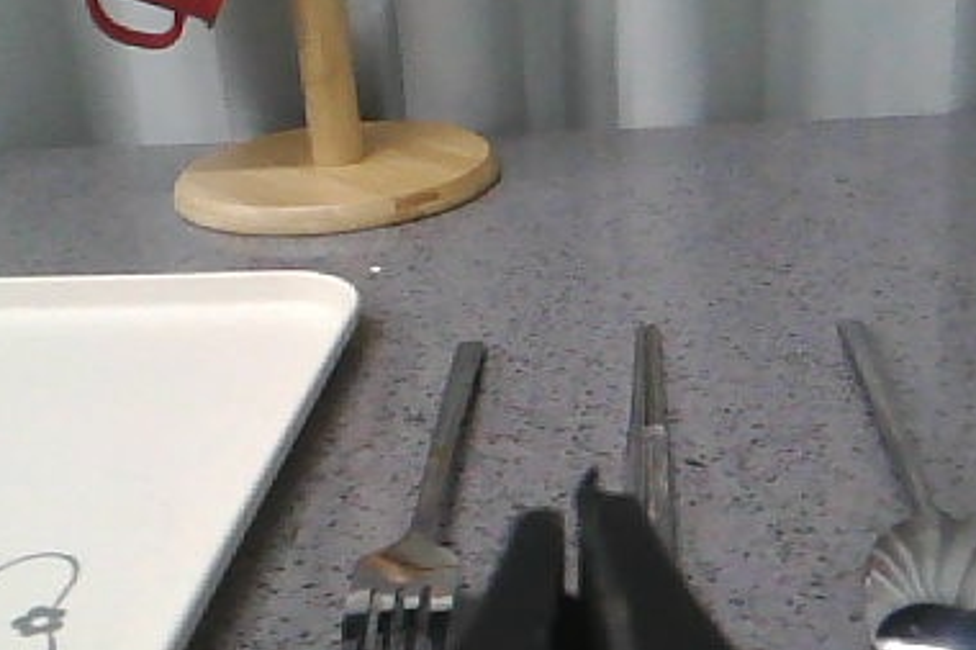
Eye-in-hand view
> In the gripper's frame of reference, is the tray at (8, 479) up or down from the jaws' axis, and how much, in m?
Down by 0.11 meters
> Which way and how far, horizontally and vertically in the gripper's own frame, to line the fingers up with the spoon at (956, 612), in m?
Right by 0.08 meters / down by 0.09 meters
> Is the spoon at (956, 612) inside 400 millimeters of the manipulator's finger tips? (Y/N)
Y
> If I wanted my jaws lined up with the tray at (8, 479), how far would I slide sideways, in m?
Left by 0.16 meters
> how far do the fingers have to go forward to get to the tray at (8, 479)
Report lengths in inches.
Approximately 8 inches
